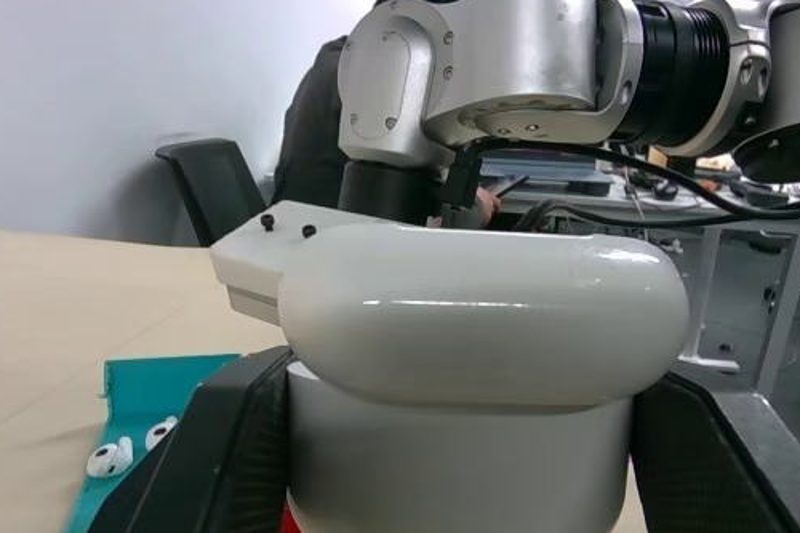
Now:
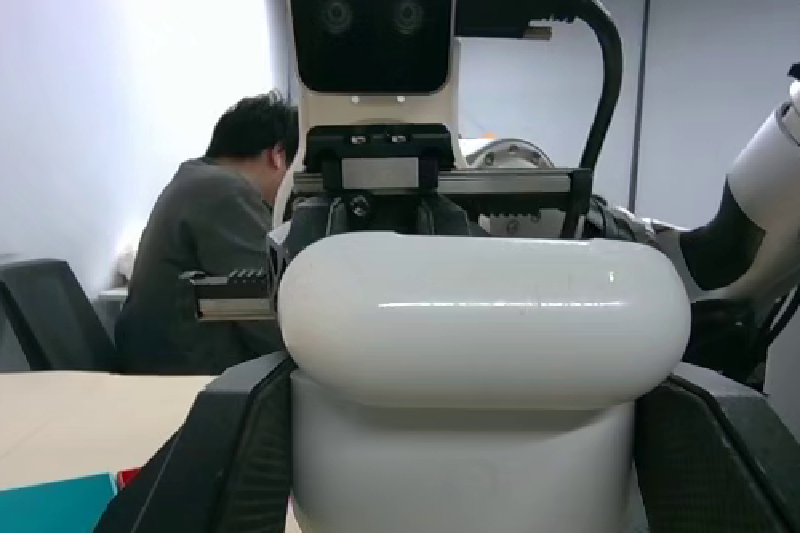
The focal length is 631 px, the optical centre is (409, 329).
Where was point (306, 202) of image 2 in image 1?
moved
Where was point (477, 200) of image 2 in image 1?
moved
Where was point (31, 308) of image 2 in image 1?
[201, 185]
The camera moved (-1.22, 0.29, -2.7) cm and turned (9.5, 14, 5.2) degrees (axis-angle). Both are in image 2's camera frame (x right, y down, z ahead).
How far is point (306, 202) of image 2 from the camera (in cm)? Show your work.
Match in image 1: it moved, so can't triangulate
Depth by eye: about 16.7 cm
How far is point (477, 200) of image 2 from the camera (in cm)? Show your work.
Match in image 1: it moved, so can't triangulate
Depth by eye: about 17.2 cm
